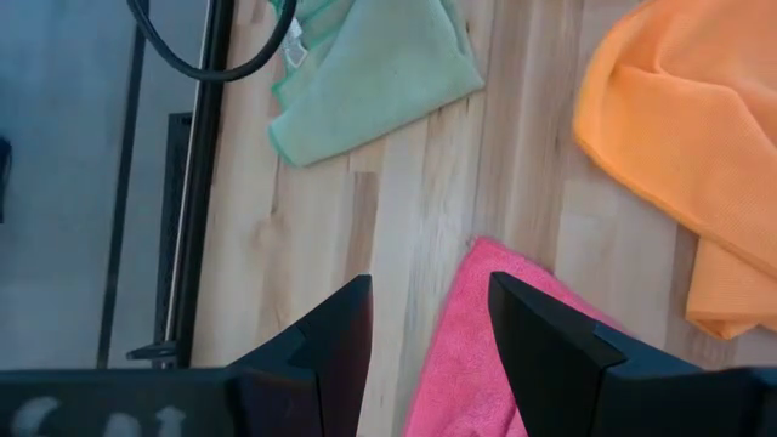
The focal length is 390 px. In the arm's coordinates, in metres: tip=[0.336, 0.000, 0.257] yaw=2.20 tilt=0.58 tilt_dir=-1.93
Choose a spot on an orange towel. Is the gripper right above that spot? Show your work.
Orange towel: at (675, 115)
Going straight down, the gripper lands at: (503, 277)
Offset right in the picture ≈ 0.137 m
Offset up in the picture ≈ 0.125 m
Picture right, in the arm's axes = (cos(yaw), sin(yaw)) = (cos(2.20), sin(2.20)) = (-0.589, 0.808)
Picture up, in the arm's axes = (-sin(yaw), cos(yaw)) = (-0.808, -0.589)
Move = offset right × picture right + offset up × picture up = 0.137 × (-0.589, 0.808) + 0.125 × (-0.808, -0.589) = (-0.182, 0.037) m
New position = tip + move = (0.336, 0.000) + (-0.182, 0.037) = (0.154, 0.037) m
Length of the move = √((-0.182)² + 0.037²) = 0.186 m
Lined up (within 0.02 m)? 0.186 ≥ 0.02, so no
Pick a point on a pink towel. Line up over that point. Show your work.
Pink towel: at (465, 402)
Going straight down, the gripper lands at: (503, 277)
Offset right in the picture ≈ -0.038 m
Offset up in the picture ≈ -0.113 m
Picture right, in the arm's axes = (cos(yaw), sin(yaw)) = (cos(2.20), sin(2.20)) = (-0.589, 0.808)
Picture up, in the arm's axes = (-sin(yaw), cos(yaw)) = (-0.808, -0.589)
Move = offset right × picture right + offset up × picture up = -0.038 × (-0.589, 0.808) + (-0.113) × (-0.808, -0.589) = (0.114, 0.036) m
New position = tip + move = (0.336, 0.000) + (0.114, 0.036) = (0.450, 0.036) m
Length of the move = √(0.114² + 0.036²) = 0.120 m
Already lined up (within 0.02 m)? 0.120 ≥ 0.02, so no
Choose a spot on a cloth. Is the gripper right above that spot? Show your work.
Cloth: at (386, 67)
Going straight down, the gripper lands at: (503, 277)
Offset right in the picture ≈ -0.108 m
Offset up in the picture ≈ 0.217 m
Picture right, in the arm's axes = (cos(yaw), sin(yaw)) = (cos(2.20), sin(2.20)) = (-0.589, 0.808)
Picture up, in the arm's axes = (-sin(yaw), cos(yaw)) = (-0.808, -0.589)
Move = offset right × picture right + offset up × picture up = -0.108 × (-0.589, 0.808) + 0.217 × (-0.808, -0.589) = (-0.112, -0.215) m
New position = tip + move = (0.336, 0.000) + (-0.112, -0.215) = (0.224, -0.215) m
Length of the move = √((-0.112)² + (-0.215)²) = 0.242 m
Lined up (within 0.02 m)? 0.242 ≥ 0.02, so no
